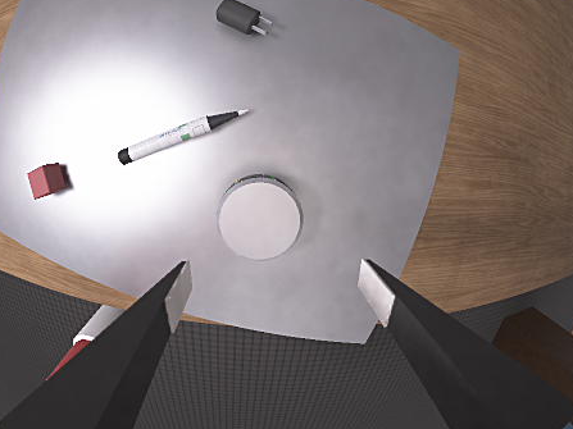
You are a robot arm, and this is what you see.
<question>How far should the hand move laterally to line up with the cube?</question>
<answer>I'd say 0.26m to the left.</answer>
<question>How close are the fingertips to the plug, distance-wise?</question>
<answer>0.23m from the fingertips.</answer>
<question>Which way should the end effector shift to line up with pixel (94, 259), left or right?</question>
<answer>That's left.</answer>
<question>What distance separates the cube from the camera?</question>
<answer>It's about 0.24m away.</answer>
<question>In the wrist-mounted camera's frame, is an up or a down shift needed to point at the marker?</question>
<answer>Direction: up.</answer>
